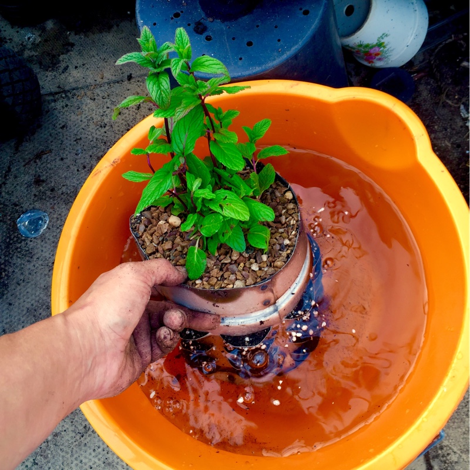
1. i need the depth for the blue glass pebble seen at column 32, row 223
The blue glass pebble seen at column 32, row 223 sits about 68.7 centimeters away.
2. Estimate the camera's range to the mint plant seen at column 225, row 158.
About 41.5 centimeters from the camera.
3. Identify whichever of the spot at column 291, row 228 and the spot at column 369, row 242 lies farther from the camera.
Probably the spot at column 369, row 242.
